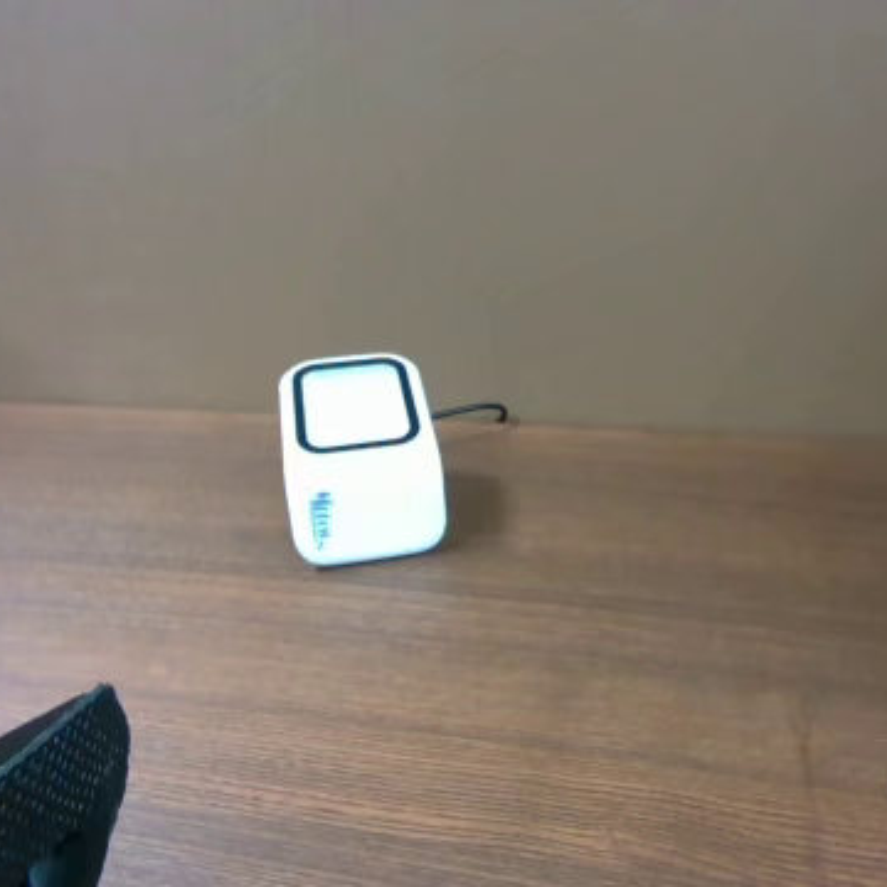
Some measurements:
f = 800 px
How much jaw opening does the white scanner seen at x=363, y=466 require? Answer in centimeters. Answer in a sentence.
The span of the white scanner seen at x=363, y=466 from edge to edge is 9.0 cm.

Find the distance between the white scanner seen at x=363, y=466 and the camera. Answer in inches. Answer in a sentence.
In camera coordinates, the white scanner seen at x=363, y=466 has a depth of 18.2 in.

